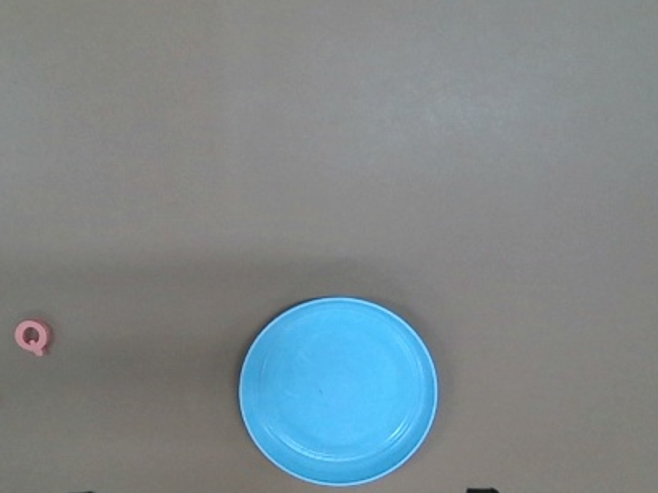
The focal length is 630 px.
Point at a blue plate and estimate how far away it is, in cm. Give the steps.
Pixel: (339, 377)
Edge pixels: (241, 392), (436, 392)
Apparent size = 436 - 241 = 195 px
Actual size ≈ 19.6 cm
Depth = focal length * actual size / apparent size = 630 * 19.6 / 195 = 63.3 cm
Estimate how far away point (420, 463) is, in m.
0.660
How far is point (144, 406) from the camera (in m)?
0.655
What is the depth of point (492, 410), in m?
0.649
